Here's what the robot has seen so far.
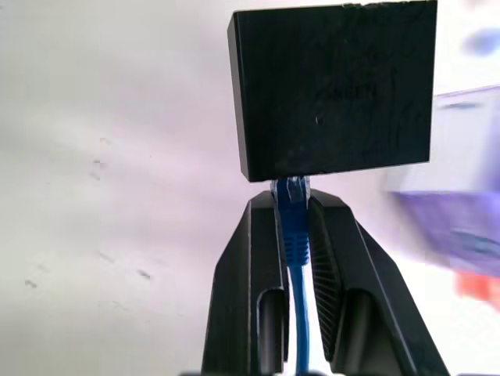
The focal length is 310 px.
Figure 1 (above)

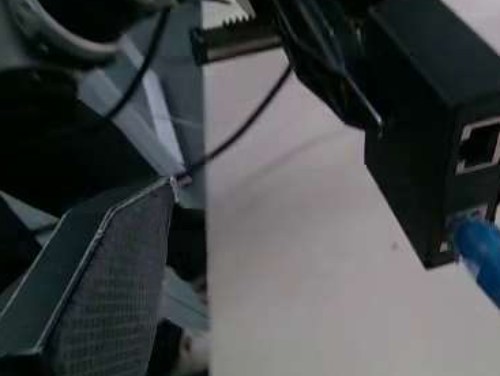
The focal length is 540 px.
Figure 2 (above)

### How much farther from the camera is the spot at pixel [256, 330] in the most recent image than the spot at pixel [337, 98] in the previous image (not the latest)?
19.9 centimetres

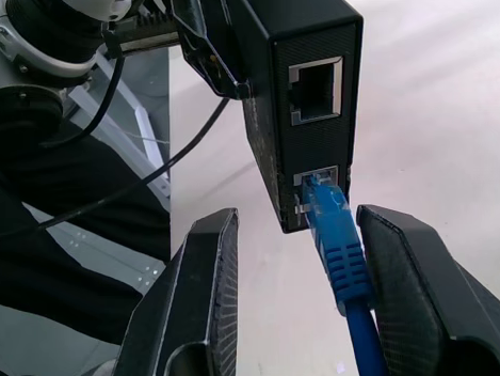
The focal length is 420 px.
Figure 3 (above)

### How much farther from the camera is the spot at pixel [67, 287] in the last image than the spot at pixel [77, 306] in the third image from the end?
77.2 centimetres

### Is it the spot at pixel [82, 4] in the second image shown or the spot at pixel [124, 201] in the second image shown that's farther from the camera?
The spot at pixel [82, 4] in the second image shown

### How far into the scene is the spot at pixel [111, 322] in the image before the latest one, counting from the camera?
~7.4 centimetres

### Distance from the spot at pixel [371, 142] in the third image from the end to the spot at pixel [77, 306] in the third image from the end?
~10.8 centimetres

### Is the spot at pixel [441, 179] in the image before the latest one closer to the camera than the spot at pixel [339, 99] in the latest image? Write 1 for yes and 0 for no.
0

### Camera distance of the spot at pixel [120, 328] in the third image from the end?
~11.1 centimetres

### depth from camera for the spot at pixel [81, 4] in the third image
~22.1 centimetres

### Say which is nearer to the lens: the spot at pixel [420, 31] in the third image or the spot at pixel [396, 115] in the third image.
The spot at pixel [396, 115] in the third image

